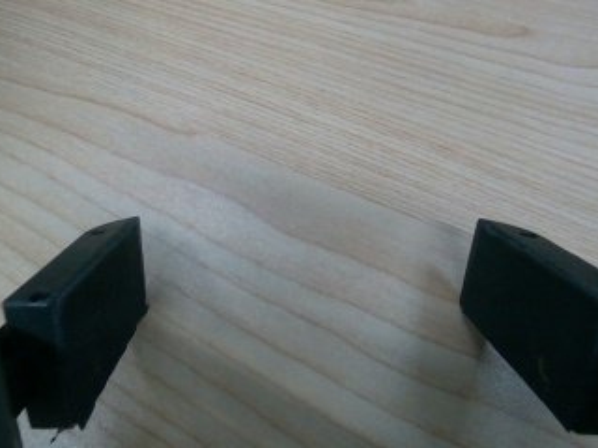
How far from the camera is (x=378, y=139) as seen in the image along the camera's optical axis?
12.8 centimetres

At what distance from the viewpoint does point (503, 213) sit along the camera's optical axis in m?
0.119

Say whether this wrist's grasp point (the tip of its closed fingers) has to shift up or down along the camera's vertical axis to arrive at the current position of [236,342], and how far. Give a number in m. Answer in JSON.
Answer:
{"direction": "down", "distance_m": 0.022}

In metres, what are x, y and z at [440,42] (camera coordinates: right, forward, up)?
(0.050, 0.150, 0.066)

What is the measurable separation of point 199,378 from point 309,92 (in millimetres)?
94

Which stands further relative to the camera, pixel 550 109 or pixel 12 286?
pixel 550 109

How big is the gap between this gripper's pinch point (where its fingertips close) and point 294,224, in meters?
0.006

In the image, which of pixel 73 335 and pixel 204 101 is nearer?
pixel 73 335

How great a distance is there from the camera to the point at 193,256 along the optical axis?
10.6 centimetres

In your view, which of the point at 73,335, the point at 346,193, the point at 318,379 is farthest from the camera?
the point at 346,193

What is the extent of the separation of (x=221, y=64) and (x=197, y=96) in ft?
0.054

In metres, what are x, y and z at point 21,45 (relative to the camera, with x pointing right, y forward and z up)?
(-0.101, 0.138, 0.065)

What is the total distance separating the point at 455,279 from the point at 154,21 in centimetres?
13.6

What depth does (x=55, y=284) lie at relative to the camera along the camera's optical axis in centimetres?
5.9

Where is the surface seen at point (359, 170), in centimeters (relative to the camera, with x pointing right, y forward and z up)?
(1.8, 12.3, 1.6)

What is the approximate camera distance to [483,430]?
0.093 metres

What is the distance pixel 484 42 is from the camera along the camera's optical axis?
0.151 meters

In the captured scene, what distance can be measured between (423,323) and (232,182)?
0.064 meters

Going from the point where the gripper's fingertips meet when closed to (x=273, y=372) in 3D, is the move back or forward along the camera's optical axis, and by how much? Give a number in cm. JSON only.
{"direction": "back", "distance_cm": 1.8}

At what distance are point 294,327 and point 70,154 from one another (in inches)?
3.36

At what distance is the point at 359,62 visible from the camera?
0.470 feet

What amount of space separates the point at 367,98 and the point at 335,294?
68 millimetres

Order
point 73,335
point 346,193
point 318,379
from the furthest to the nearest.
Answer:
point 346,193, point 318,379, point 73,335

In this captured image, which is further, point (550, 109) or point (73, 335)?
point (550, 109)

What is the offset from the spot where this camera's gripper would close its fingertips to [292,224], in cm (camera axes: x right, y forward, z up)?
(-0.1, 0.0, 0.6)

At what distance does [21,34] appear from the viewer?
0.462ft

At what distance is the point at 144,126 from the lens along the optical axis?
12.5cm
